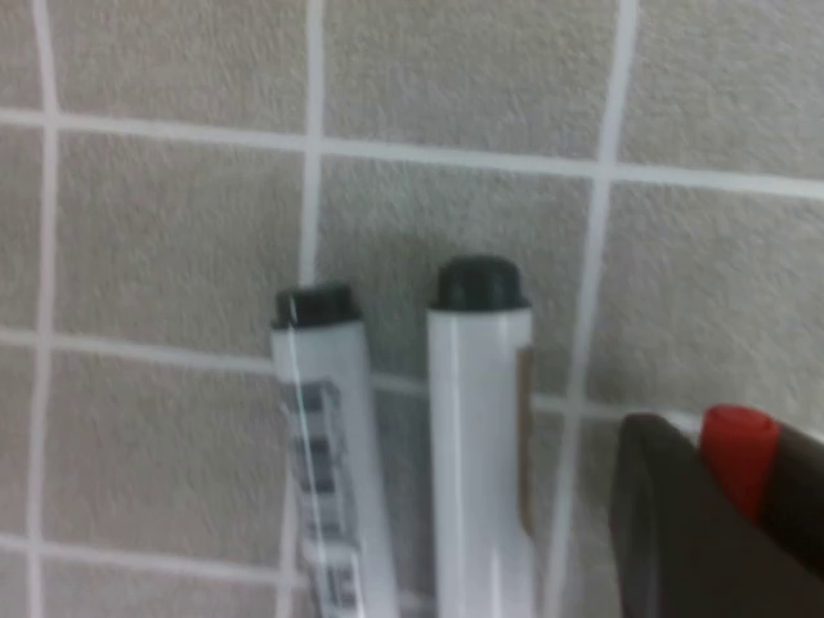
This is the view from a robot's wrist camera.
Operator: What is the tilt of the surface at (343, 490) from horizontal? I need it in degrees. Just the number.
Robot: 5
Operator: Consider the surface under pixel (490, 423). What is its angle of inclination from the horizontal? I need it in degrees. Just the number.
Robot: 19
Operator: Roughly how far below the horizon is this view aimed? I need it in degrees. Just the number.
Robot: 78
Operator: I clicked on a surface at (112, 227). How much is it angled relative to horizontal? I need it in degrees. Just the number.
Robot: 0
